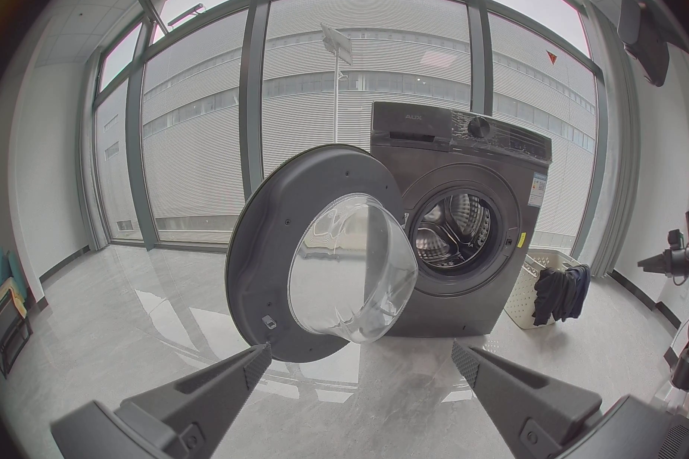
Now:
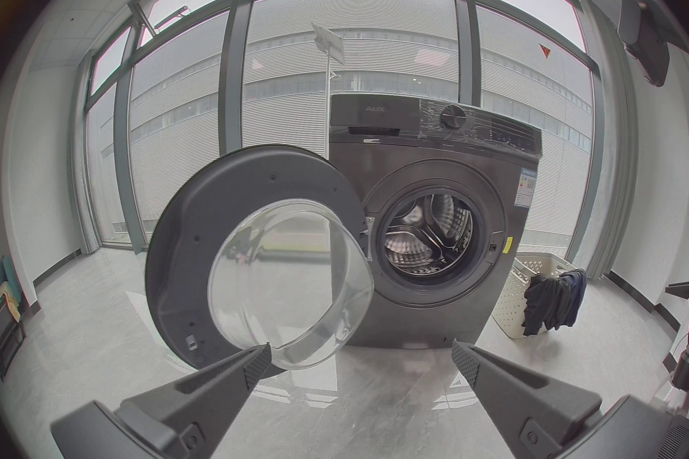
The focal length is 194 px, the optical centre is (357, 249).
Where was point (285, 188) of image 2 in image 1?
[355, 183]
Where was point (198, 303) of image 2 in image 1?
[278, 284]
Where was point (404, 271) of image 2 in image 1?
[428, 263]
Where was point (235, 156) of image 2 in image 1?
[320, 152]
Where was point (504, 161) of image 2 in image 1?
[520, 166]
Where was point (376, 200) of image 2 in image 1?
[411, 198]
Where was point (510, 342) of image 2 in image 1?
[521, 331]
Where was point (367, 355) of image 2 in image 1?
[393, 343]
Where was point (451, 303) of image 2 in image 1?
[471, 292]
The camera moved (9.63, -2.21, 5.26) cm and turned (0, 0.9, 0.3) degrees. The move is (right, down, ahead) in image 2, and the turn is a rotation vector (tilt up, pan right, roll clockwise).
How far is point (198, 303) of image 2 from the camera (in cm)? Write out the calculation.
Same point in image 1: (278, 284)
Lens distortion: too large to triangulate
Depth by eye ≈ 21.0 cm
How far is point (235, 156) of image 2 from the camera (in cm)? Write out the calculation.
Same point in image 1: (320, 152)
Lens distortion: too large to triangulate
Depth by eye ≈ 20.9 cm
